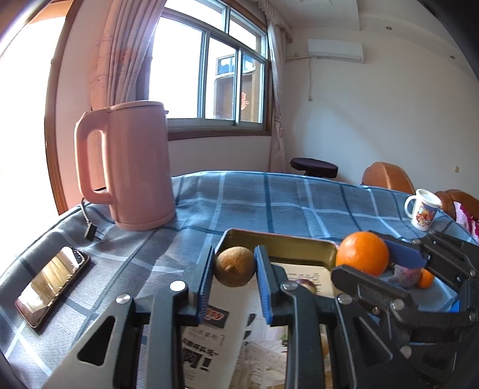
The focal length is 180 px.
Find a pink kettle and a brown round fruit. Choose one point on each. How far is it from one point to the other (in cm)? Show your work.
Pink kettle: at (138, 193), depth ≈ 28.8 cm
Brown round fruit: at (235, 266), depth ≈ 10.1 cm
Difference across the image ≈ 17.6 cm
Depth difference = 28.8 − 10.1 = 18.7 cm
Total distance = √(difference across the image² + depth difference²) = √(17.6² + 18.7²) = 25.7 cm
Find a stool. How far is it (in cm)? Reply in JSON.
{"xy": [315, 168], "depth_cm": 189.6}
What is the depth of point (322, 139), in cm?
217.7
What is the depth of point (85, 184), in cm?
22.9
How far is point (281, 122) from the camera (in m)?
2.246
